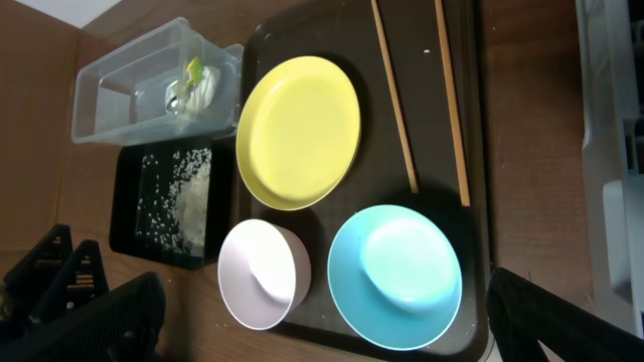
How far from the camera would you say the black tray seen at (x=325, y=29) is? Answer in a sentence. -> The black tray seen at (x=325, y=29) sits 0.398 meters from the camera.
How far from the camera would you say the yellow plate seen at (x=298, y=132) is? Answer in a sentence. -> The yellow plate seen at (x=298, y=132) sits 0.404 meters from the camera.
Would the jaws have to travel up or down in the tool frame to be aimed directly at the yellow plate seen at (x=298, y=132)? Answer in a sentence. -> In gripper coordinates, the vertical direction toward the yellow plate seen at (x=298, y=132) is down.
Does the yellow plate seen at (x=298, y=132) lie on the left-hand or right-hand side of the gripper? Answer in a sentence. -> Measured against the claw, the yellow plate seen at (x=298, y=132) lies left.
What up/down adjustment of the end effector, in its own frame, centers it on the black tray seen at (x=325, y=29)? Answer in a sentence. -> The up/down move of the end effector in its own frame that lines it up with the black tray seen at (x=325, y=29) is 0.073 meters up.
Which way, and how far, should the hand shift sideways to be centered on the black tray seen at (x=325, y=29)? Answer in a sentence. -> In the left-right direction, the black tray seen at (x=325, y=29) is displaced from the claw by 0.005 meters right.
